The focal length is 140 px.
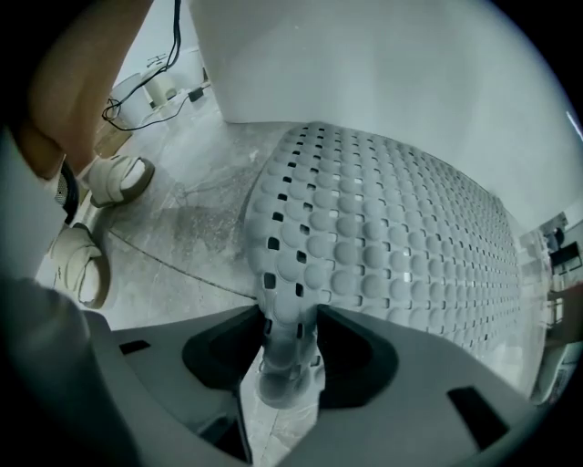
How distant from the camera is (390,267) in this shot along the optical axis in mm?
114

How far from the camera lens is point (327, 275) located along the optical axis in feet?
0.37

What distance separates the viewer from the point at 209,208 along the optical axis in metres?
0.16

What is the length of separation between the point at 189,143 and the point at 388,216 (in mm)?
413

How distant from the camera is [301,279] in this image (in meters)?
0.10

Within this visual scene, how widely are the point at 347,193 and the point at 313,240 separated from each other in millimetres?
64

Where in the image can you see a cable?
(140, 87)

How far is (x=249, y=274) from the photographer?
5.15 inches

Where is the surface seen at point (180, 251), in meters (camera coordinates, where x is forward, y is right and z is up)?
(0.144, -0.137, -0.018)

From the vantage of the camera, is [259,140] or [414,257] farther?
[259,140]

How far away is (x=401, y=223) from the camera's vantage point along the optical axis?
12.6 centimetres

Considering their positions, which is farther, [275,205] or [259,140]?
[259,140]

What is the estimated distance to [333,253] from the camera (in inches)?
4.64

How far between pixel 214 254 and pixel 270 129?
9.67 inches

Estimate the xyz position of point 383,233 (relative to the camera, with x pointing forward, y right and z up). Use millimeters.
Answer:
(123, 93, 3)

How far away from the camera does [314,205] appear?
0.13 metres

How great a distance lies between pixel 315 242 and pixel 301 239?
12 millimetres

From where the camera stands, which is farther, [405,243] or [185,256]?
[185,256]
